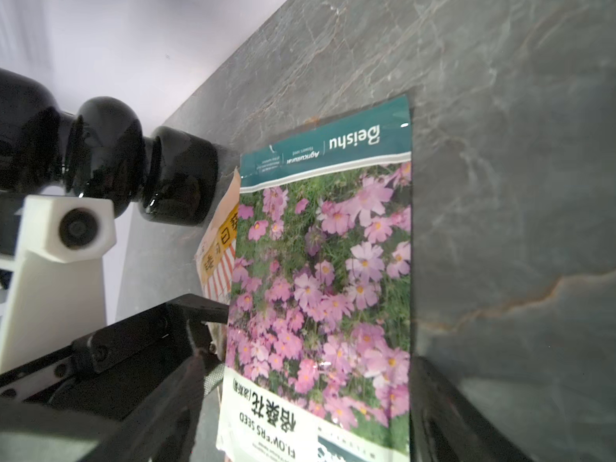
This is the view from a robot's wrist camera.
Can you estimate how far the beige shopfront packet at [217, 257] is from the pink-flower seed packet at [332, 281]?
140 millimeters.

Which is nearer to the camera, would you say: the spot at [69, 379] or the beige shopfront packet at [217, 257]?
The spot at [69, 379].

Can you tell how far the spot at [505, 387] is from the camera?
80 millimeters.

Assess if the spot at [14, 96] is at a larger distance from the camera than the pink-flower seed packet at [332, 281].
Yes.

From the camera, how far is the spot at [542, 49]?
82 millimeters.

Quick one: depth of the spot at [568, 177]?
75 millimeters.

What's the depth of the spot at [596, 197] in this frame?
71 millimeters.

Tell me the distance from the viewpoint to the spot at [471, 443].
62 millimeters.

